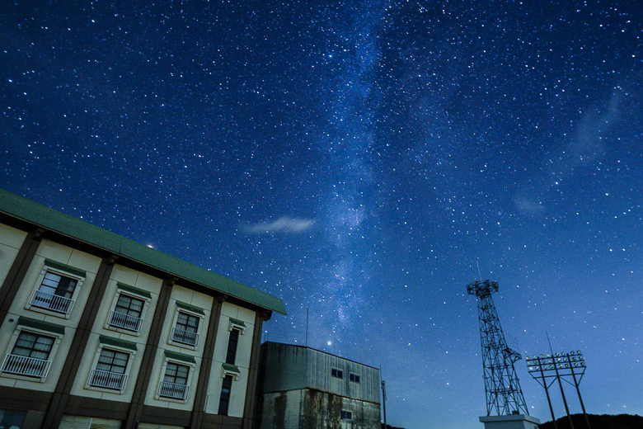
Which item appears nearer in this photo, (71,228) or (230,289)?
(71,228)

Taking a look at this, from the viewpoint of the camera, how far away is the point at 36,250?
802 inches

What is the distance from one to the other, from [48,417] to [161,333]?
6781 mm

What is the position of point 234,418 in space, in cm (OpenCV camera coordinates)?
(-580, 1360, 2512)

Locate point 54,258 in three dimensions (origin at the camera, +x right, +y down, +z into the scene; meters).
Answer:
(-14.83, 2.45, 20.95)

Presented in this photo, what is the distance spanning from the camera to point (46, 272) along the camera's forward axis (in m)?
20.4

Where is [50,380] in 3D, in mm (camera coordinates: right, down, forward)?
(-13587, 8334, 18906)

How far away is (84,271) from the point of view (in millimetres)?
21750

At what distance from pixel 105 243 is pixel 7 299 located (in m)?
5.31

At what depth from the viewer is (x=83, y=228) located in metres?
22.2

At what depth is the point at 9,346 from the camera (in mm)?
18203

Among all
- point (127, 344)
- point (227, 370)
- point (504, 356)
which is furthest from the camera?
point (504, 356)

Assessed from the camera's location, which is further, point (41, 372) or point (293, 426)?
point (293, 426)

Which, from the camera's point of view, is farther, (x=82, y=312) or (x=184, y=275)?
(x=184, y=275)

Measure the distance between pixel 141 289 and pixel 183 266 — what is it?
3.20 meters

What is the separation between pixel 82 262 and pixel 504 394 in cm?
4588

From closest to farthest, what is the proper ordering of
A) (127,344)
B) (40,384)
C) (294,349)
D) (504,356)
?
(40,384) < (127,344) < (294,349) < (504,356)

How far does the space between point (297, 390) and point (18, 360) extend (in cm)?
1923

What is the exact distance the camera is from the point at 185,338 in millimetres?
24578

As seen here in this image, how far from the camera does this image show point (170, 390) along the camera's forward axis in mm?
22812

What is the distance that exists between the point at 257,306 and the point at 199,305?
4602 millimetres

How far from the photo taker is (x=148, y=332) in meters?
23.2

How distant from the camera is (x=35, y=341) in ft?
62.7
